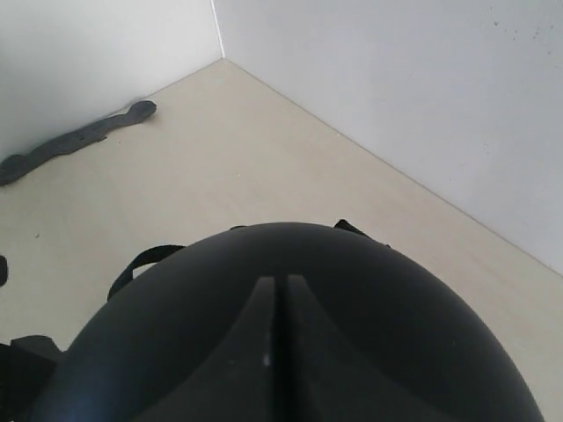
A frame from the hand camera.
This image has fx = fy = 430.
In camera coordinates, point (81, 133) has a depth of 35.3 inches.
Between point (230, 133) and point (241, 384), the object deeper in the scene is point (230, 133).
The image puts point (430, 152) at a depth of 25.1 inches.
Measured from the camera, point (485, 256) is 23.4 inches away.
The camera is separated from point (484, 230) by 24.6 inches.
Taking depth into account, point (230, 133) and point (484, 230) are 18.9 inches apart.
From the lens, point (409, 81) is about 23.3 inches away.
